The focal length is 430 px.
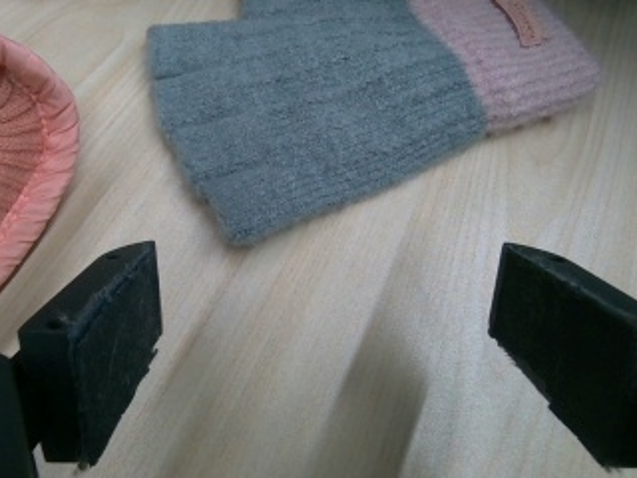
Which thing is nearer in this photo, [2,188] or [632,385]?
[632,385]

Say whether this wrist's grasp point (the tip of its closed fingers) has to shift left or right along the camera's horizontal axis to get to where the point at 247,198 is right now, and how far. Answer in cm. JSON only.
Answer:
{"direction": "left", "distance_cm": 2.3}

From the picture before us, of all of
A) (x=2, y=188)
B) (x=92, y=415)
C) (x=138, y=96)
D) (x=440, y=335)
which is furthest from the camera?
(x=138, y=96)

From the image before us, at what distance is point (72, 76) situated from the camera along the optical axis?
148 millimetres

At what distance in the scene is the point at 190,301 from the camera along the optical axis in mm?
121

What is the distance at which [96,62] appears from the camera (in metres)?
0.152

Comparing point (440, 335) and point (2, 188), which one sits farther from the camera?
point (440, 335)

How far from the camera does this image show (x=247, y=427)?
0.360 ft

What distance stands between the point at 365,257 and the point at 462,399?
0.157ft

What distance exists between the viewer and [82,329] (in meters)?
0.061

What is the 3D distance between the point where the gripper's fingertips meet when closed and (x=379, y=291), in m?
0.025

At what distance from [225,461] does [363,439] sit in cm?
3.5

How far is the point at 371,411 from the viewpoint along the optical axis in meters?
0.116

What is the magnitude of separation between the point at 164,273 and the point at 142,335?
4.4 cm

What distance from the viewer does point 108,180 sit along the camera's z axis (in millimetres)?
133

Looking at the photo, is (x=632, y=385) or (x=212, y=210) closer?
(x=632, y=385)

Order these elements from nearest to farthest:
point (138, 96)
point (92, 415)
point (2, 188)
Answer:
point (92, 415) < point (2, 188) < point (138, 96)

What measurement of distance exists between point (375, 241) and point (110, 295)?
3.43 inches

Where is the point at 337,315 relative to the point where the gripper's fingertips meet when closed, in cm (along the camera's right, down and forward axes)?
(0.4, 1.5, 1.2)

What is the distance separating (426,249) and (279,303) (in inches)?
1.98

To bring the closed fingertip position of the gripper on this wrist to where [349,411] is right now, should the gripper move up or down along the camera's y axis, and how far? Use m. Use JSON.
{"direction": "down", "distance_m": 0.038}

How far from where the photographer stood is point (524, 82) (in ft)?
0.514

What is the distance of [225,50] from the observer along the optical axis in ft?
0.493

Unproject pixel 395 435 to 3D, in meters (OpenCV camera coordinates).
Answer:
(0.020, 0.052, 0.115)

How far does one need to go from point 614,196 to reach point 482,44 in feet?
0.235

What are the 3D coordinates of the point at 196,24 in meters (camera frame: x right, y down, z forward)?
(-0.045, -0.079, 0.155)

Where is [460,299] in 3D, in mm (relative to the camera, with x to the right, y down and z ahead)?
(43, 18, 134)
